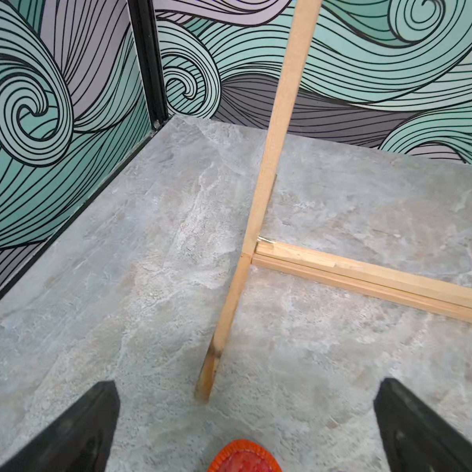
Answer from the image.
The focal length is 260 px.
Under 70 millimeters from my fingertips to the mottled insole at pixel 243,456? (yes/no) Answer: No
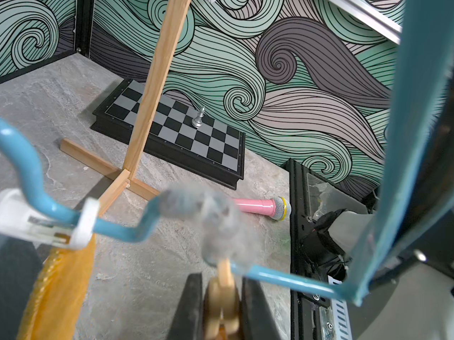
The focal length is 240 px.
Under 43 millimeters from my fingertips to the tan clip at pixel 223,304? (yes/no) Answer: Yes
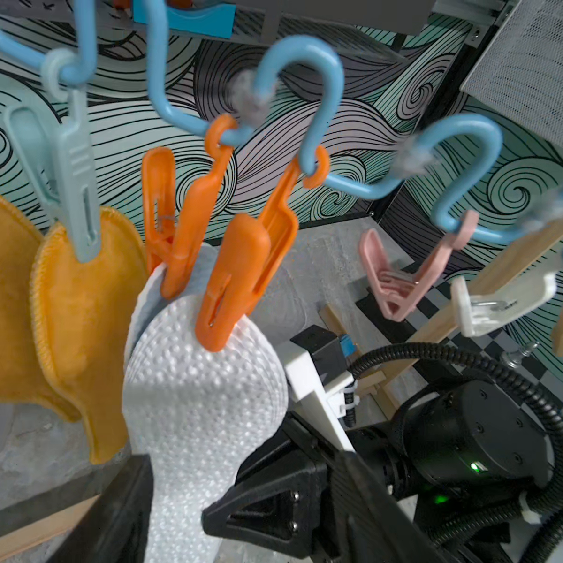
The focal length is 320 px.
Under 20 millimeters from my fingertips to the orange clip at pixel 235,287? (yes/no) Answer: No
